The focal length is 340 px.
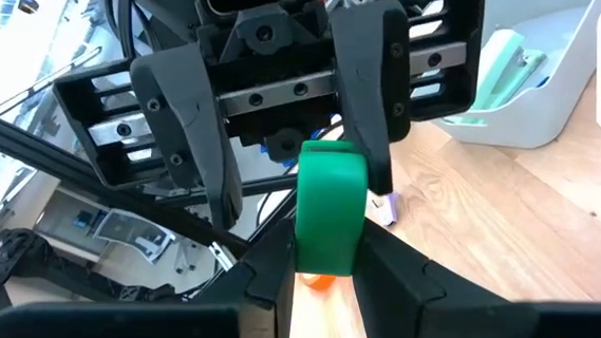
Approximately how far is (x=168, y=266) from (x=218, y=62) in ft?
12.744

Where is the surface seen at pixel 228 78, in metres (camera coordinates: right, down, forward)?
(-0.032, -0.040, 0.150)

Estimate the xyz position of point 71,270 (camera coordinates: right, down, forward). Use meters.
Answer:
(-0.454, 0.201, 0.653)

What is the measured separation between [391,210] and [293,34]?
0.347 meters

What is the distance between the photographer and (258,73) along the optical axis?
5.92 inches

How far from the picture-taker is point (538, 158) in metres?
0.344

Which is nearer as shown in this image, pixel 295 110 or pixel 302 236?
pixel 302 236

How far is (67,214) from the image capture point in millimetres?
3591

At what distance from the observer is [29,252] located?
61.8 cm

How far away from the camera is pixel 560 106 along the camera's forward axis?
0.319 metres

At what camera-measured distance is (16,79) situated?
3.665m

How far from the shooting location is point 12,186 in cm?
373.1

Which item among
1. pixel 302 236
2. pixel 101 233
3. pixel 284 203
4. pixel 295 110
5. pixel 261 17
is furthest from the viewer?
pixel 101 233

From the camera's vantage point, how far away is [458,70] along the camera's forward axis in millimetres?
159

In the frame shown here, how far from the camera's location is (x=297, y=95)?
0.498ft

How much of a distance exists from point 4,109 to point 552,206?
4.760m

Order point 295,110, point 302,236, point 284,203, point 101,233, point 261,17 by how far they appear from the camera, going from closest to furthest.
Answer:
1. point 302,236
2. point 261,17
3. point 295,110
4. point 284,203
5. point 101,233

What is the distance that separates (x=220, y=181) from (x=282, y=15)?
3.11 inches

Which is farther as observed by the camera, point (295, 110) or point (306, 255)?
point (295, 110)

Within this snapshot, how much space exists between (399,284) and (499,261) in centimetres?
31.2

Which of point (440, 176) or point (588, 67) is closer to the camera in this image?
point (588, 67)

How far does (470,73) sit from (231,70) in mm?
106

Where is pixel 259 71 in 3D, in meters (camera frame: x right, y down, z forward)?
(-0.018, -0.043, 0.150)
